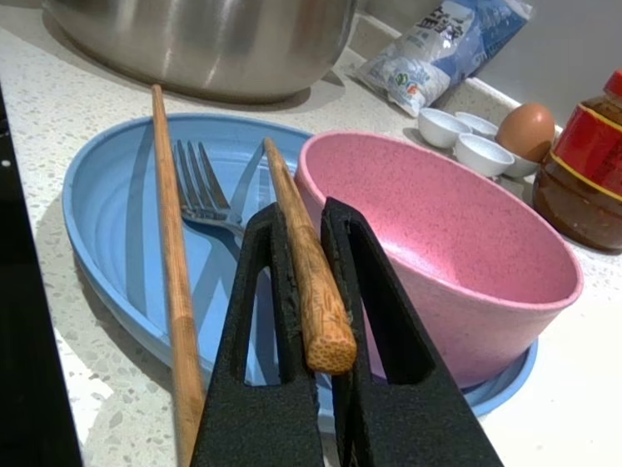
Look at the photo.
Q1. Identify whichever of point (492,317) and point (489,260) lies farther from the camera. Use a full sentence.
A1. Comparing how far point (492,317) and point (489,260) are from the camera, the farther is point (489,260).

Q2. Could you work out the distance between point (492,317) and point (203,219)? Use a full sentence.
A2. Going straight from point (492,317) to point (203,219) covers 123 millimetres.

Q3. Tell me which of point (486,278) and point (132,4) is more distant from the lens. Use a full sentence.
A3. Between point (486,278) and point (132,4), the one lying at greater depth is point (132,4).

Q4. Range to point (203,219)? Use a full sentence.
A4. The distance between the lens and point (203,219) is 230 millimetres.

Q5. Which is closer to the camera if you compare point (436,209) and point (7,419)? Use a full sentence.
A5. Of point (436,209) and point (7,419), nearest the camera position is point (7,419).

Q6. How far from point (7,419) is point (436,209)? Use a full sentence.
A6. A straight line from point (436,209) to point (7,419) would be 194 millimetres long.

